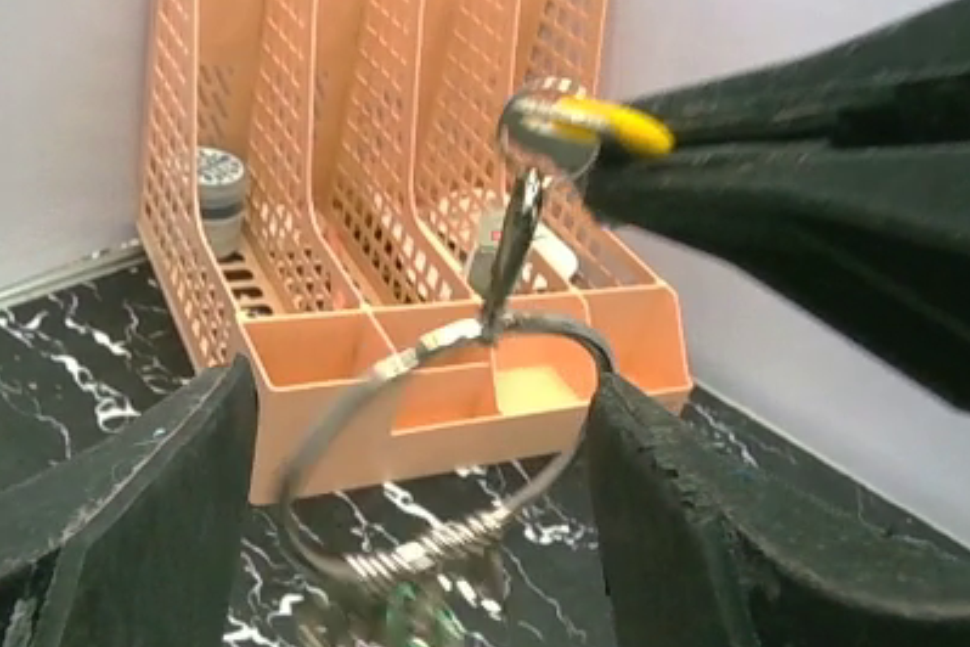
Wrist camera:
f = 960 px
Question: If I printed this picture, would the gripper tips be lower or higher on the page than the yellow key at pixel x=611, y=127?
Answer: Lower

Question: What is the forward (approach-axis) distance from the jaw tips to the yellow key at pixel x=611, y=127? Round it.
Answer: 0.04 m

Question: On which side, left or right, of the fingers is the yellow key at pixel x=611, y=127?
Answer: Right

